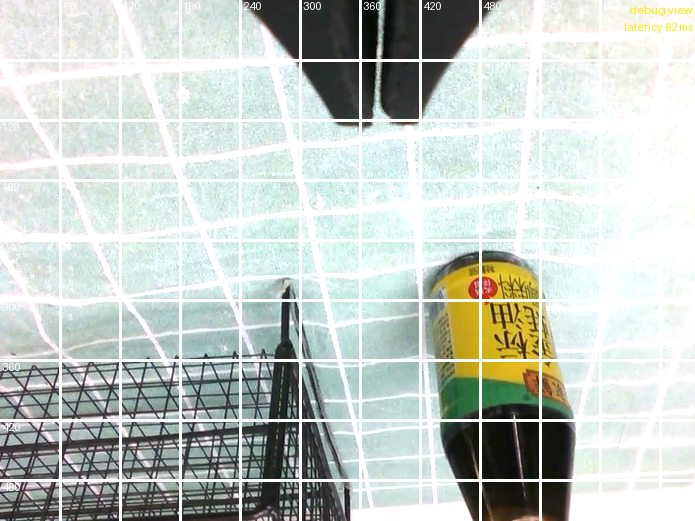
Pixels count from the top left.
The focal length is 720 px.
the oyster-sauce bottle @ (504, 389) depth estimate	28.7cm.
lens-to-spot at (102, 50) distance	26.7cm.
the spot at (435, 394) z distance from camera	43.7cm.
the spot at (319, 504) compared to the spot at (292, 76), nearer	The spot at (292, 76).
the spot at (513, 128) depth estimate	28.3cm.
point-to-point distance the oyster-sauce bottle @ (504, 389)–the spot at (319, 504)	17.7cm.
